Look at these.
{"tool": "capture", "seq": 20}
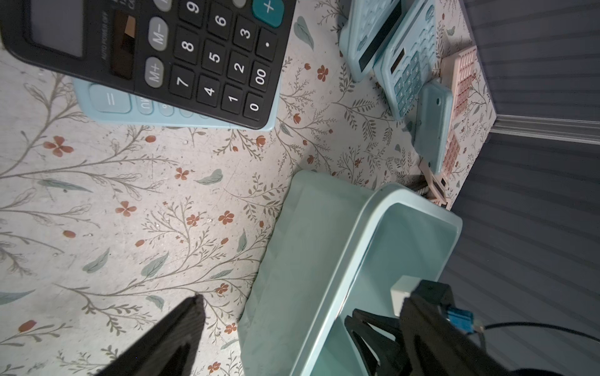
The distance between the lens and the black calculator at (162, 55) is 14 cm.
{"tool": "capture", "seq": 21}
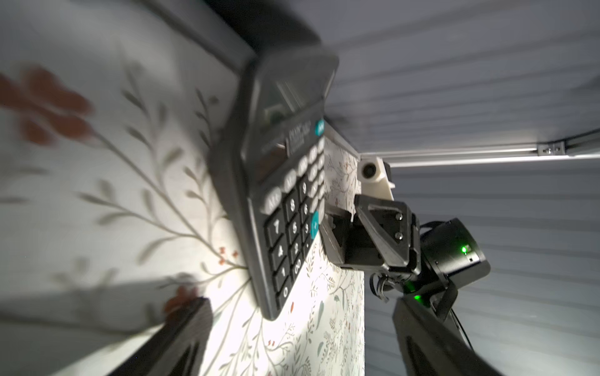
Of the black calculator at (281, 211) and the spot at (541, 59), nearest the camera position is the black calculator at (281, 211).
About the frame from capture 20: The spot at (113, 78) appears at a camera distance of 13 cm.
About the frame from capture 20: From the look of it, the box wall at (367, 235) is 16 cm from the camera.
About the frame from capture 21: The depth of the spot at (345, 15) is 13 cm.
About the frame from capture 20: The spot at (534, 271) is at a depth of 54 cm.
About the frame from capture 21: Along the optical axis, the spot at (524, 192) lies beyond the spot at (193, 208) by 44 cm.
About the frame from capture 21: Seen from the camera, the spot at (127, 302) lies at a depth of 7 cm.
